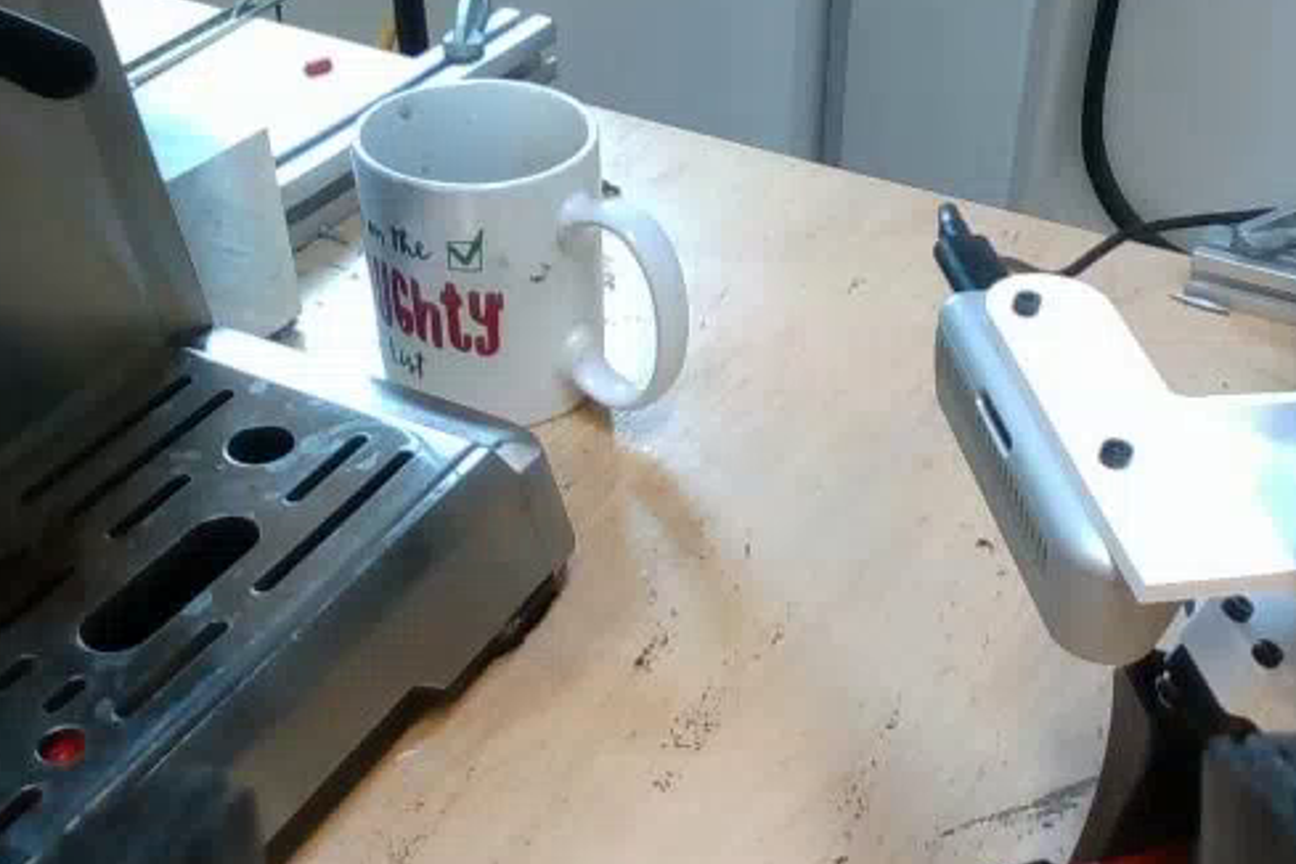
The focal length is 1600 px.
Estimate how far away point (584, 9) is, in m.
1.473
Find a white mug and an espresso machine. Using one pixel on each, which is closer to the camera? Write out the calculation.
White mug: at (515, 287), depth ≈ 52.6 cm
Espresso machine: at (139, 547), depth ≈ 42.3 cm
Compare the depths: 42.3 < 52.6
Closer to the camera: espresso machine
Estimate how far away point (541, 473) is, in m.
0.467
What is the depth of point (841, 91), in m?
1.429
